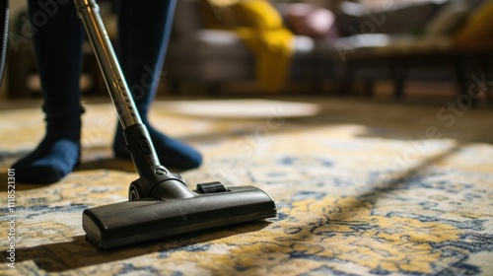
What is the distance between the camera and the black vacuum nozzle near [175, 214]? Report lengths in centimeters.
105.5 centimeters.
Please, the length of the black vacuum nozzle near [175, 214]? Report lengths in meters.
0.260 meters.
